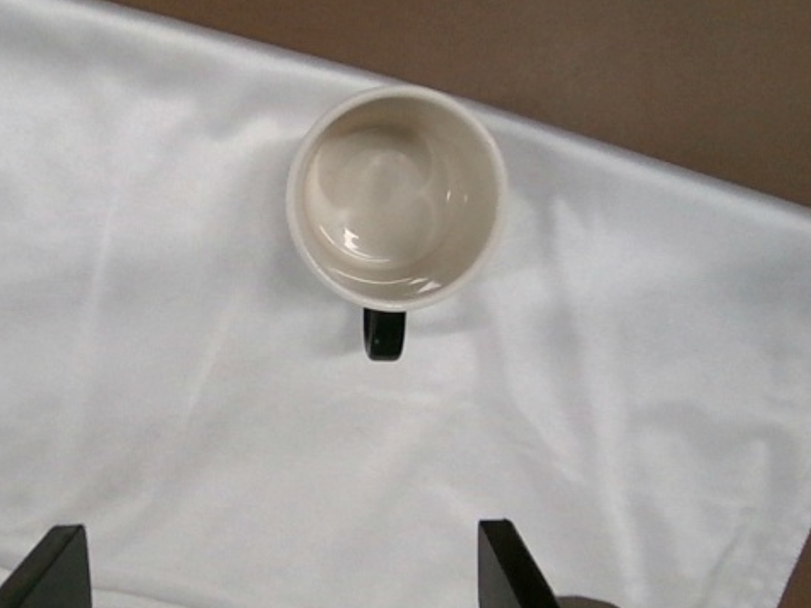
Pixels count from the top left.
Question: For the cup, what's the left/right correction for the gripper?
[a] 5.1 centimeters left
[b] 5.1 centimeters right
Answer: b

Question: How far away along the pointing direction is the cup from the gripper fingertips?
[a] 12.1 centimeters
[b] 21.0 centimeters
Answer: b

Question: Give the up/down error between the gripper's forward axis and the cup, measured in the wrist camera view.
[a] 9.9 centimeters down
[b] 9.9 centimeters up
Answer: b

